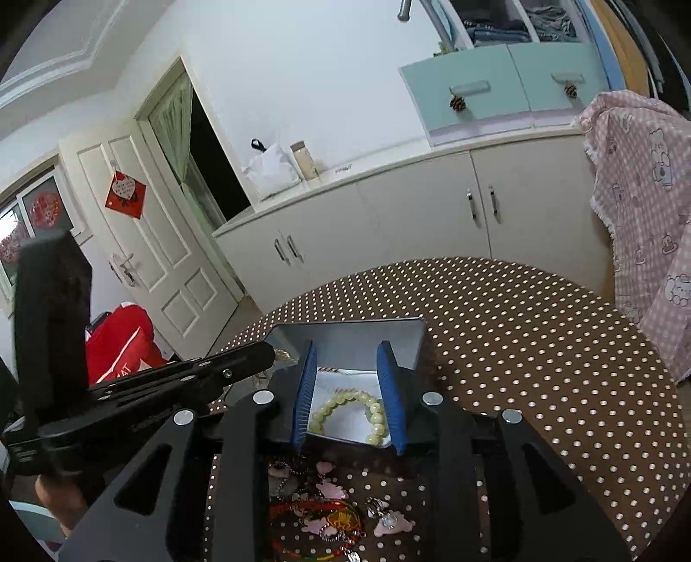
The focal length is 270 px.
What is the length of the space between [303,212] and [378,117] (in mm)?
578

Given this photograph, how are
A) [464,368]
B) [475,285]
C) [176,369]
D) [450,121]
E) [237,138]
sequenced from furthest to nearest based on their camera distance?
[237,138]
[450,121]
[475,285]
[464,368]
[176,369]

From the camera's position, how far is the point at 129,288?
1.299 m

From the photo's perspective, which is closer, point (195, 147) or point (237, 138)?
point (237, 138)

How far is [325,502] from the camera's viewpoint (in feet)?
0.445

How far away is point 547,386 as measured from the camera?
0.466 ft

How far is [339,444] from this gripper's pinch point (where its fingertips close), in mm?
48

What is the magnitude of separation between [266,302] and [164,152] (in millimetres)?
1684

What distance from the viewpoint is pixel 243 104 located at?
45.28 inches

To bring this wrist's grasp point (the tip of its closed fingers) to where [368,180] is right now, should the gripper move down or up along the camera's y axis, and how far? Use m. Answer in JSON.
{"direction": "up", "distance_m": 0.355}

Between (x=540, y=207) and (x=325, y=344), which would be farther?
(x=540, y=207)

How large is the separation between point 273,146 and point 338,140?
337mm

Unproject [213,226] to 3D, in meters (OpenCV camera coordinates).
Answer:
(-1.156, -0.498, 2.138)

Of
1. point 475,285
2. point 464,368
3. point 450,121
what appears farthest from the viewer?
point 450,121

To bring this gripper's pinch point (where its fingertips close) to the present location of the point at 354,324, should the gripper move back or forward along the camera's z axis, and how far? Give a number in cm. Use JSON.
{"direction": "forward", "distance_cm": 6.7}

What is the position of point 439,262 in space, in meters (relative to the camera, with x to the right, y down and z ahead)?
(0.122, -0.026, 0.329)

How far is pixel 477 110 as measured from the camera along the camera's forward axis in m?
0.615

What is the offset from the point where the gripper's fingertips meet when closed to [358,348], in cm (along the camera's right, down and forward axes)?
(1.0, 1.6, 8.5)

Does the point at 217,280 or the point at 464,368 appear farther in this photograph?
the point at 217,280

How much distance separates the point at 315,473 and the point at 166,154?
8.028 ft

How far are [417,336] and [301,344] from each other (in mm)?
113

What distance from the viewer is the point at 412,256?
893mm

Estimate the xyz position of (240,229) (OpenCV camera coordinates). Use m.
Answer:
(-0.445, -0.231, 1.075)

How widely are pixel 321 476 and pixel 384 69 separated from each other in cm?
129.5

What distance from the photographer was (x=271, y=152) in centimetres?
120.8

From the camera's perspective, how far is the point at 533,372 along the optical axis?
0.158 metres

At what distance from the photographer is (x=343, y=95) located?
3.292 feet
